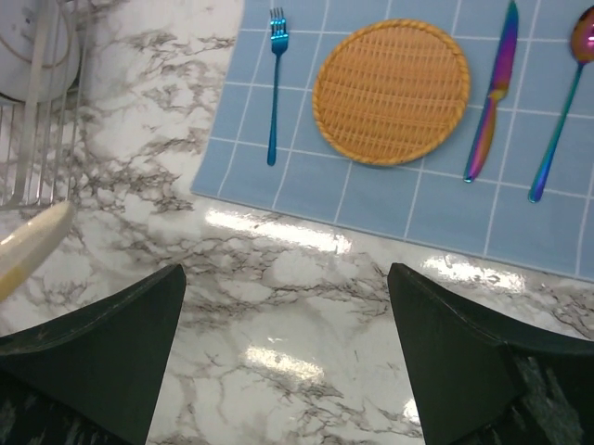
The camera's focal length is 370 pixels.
Query: How far away does the orange woven disc sit from the point where this was shot? Answer in a sentence.
Result: Along the camera's viewing axis, the orange woven disc is 43.1 centimetres out.
Query: How far is the teal spoon from me, looking through this camera? Answer in a sentence.
Result: Along the camera's viewing axis, the teal spoon is 37.2 centimetres out.
Query: How much is the width of the orange woven disc? Answer in a sentence.
Result: The breadth of the orange woven disc is about 17.7 centimetres.
